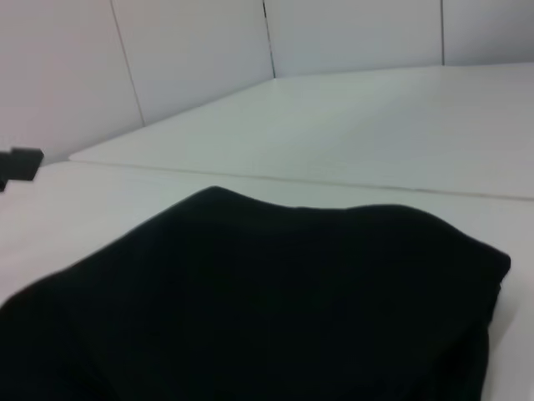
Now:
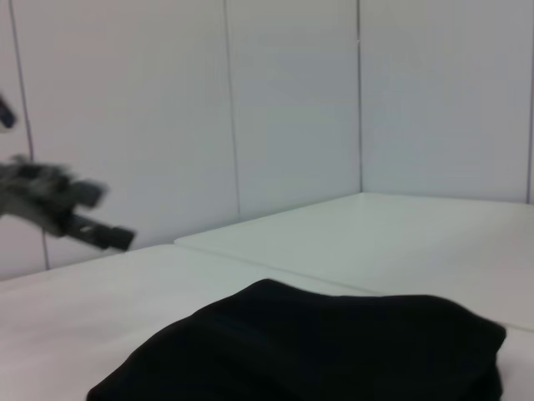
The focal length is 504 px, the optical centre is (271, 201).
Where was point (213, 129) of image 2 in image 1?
[90, 20]
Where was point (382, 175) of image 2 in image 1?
[294, 56]
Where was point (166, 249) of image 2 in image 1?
[60, 168]
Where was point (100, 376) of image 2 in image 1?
out of view
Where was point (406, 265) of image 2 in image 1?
[324, 145]
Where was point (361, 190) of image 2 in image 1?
[274, 75]
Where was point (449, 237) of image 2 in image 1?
[366, 110]
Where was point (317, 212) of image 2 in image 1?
[229, 105]
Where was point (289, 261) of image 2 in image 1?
[199, 160]
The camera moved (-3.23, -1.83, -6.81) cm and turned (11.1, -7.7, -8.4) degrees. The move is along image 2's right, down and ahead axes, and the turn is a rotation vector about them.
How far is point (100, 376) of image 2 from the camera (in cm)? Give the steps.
Same point in image 1: out of view, so can't triangulate
Depth ≈ 43.4 cm
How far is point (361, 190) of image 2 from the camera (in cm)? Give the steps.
Same point in image 1: (274, 75)
Lens distortion: small
With the camera's turn undone = (274, 75) rotated by (-11.1, 7.7, 8.4) degrees = (352, 181)
Disparity in x = 352 - 361 = -9 px, too small to triangulate
Depth ≈ 131.3 cm
